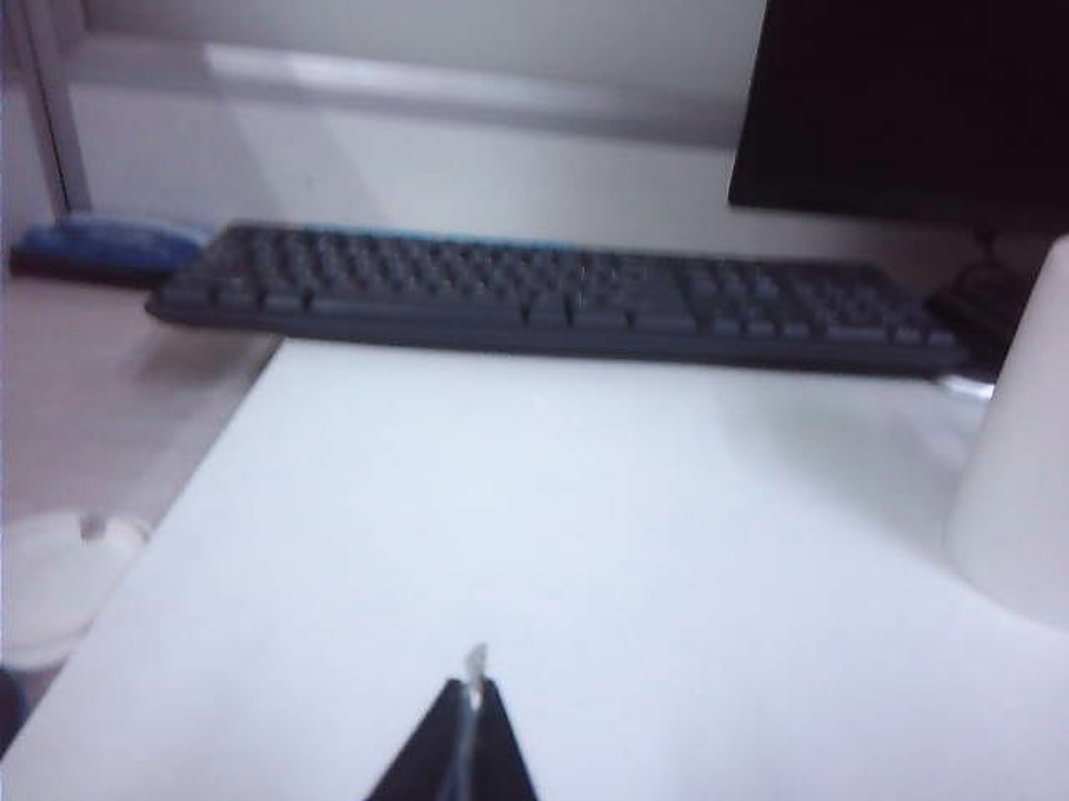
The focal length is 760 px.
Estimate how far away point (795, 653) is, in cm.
25.4
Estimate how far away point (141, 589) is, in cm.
25.1
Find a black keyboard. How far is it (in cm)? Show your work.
Location: (552, 301)
Opposite edges: (178, 274), (949, 326)
Span in the image = √((949 - 178)² + (326 - 274)²) = 773 px
Real span ≈ 43.5 cm
Distance = focal length × real span / span in the image = 760 × 43.5 / 773 = 42.8 cm
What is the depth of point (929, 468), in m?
0.360
